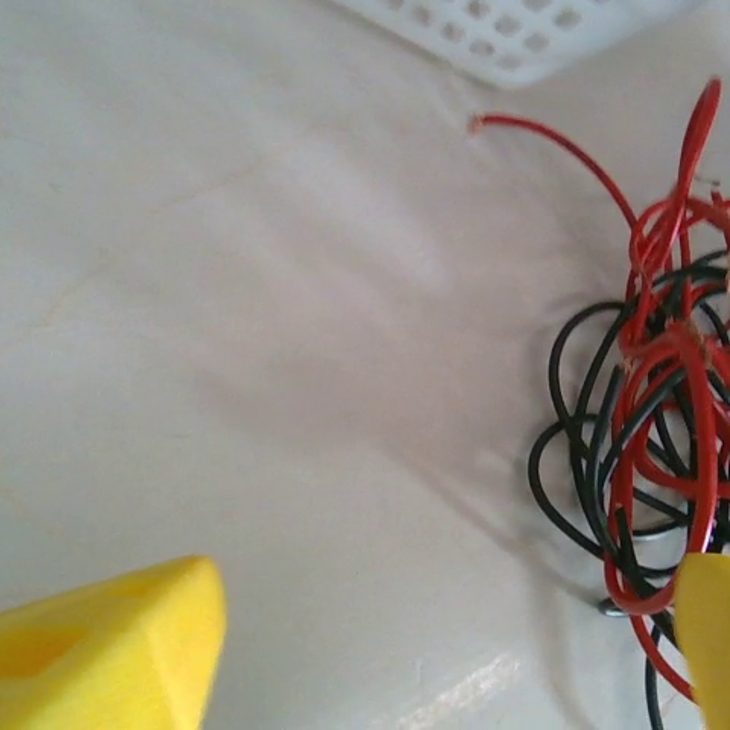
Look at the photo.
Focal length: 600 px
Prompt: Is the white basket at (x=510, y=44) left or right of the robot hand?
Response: right

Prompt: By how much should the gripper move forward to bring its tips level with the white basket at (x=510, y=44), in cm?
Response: 13.7cm

